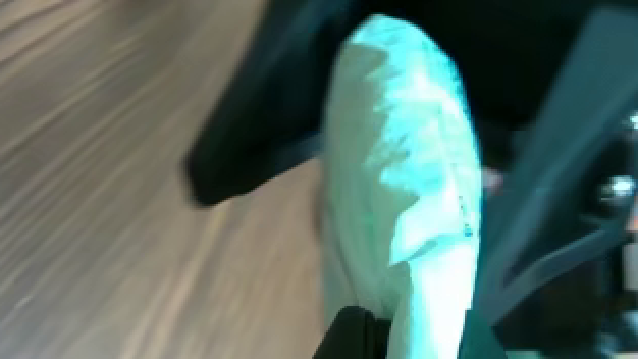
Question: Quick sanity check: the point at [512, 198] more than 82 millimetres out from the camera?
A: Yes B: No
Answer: A: Yes

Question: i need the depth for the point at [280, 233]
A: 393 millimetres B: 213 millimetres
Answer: A: 393 millimetres

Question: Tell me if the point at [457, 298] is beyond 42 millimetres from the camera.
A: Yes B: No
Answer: A: Yes

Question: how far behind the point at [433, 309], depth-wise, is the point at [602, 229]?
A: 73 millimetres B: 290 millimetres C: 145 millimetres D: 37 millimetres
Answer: A: 73 millimetres

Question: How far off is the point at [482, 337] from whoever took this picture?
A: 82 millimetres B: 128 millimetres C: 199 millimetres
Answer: A: 82 millimetres

